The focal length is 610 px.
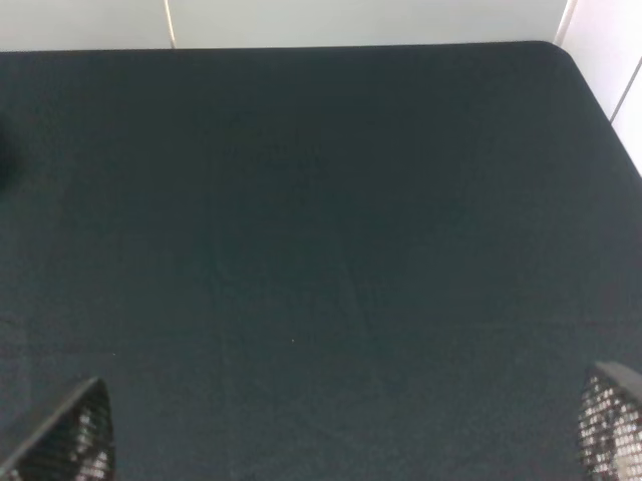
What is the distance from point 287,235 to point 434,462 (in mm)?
198

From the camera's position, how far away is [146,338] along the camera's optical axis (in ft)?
1.367

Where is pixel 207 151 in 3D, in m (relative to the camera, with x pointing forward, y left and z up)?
(0.533, 0.101, 0.078)

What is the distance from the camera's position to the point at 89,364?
403mm

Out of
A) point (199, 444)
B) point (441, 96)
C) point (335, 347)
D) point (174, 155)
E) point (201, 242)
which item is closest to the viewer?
point (199, 444)

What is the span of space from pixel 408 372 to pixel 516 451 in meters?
0.080

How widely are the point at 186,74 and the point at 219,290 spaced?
0.257 metres

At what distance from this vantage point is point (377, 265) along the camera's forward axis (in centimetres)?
46.6

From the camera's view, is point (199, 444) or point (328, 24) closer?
point (199, 444)

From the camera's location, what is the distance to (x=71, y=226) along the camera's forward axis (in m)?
0.473

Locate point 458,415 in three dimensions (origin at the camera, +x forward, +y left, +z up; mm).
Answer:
(394, -87, -111)

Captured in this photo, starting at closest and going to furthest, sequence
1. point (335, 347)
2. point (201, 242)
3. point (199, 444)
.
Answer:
point (199, 444) < point (335, 347) < point (201, 242)

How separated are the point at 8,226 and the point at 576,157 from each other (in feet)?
1.564

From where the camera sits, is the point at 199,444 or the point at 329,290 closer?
the point at 199,444

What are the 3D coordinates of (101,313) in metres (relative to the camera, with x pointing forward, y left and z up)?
(0.427, 0.153, -0.050)

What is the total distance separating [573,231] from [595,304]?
0.226ft

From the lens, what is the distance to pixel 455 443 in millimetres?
382

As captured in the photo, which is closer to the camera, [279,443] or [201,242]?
[279,443]

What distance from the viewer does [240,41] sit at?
2.047ft

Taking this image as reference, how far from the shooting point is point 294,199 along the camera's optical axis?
50.3 cm

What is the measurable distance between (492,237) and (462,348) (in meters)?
0.107

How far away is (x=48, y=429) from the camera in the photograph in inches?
3.45

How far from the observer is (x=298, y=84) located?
599 mm
